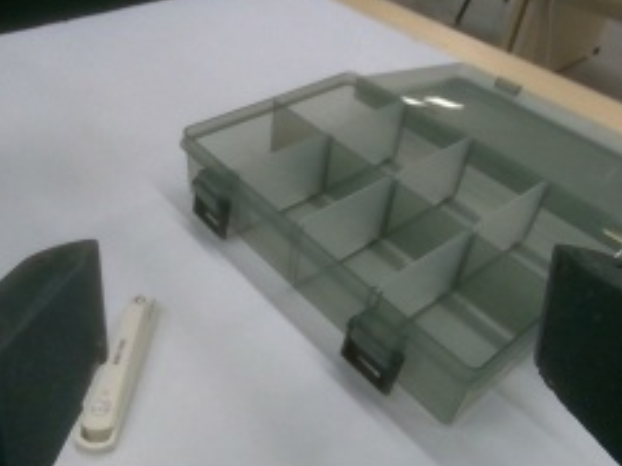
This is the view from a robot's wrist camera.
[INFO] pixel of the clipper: (115, 376)
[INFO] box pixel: (396, 219)
